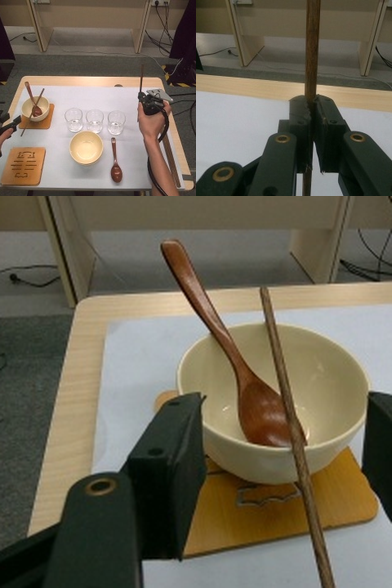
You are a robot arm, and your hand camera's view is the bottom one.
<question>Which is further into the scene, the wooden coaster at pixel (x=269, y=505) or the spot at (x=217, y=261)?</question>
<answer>The spot at (x=217, y=261)</answer>
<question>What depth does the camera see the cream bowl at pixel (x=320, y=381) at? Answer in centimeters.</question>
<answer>26 cm</answer>
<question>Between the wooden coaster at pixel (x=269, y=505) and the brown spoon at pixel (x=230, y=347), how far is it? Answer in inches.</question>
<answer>4 in</answer>
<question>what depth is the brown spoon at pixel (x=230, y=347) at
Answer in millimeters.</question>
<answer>251 mm</answer>
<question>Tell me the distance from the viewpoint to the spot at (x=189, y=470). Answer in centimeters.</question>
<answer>9 cm</answer>
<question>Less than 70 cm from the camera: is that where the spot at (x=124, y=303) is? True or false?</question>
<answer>True</answer>
